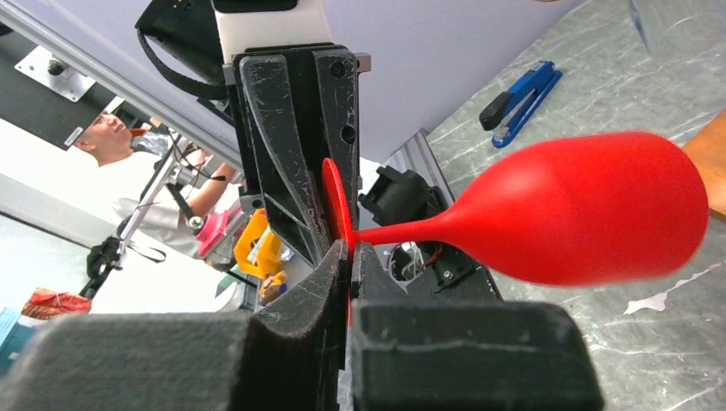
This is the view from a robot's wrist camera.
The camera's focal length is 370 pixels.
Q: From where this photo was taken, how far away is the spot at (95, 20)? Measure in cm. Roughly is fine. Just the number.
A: 63
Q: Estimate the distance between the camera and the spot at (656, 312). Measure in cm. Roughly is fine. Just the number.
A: 34
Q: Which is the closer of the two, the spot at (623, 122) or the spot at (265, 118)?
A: spot at (265, 118)
